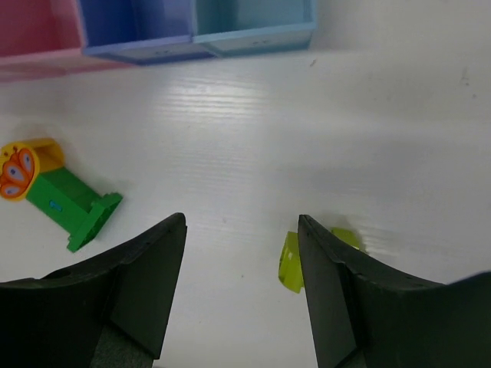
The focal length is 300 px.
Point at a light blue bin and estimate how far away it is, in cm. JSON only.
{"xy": [284, 18], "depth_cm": 23.5}
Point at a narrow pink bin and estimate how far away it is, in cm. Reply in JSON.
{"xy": [41, 36], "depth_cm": 24.7}
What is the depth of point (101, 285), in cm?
6.9
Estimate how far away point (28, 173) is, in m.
0.27
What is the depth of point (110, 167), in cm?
29.3
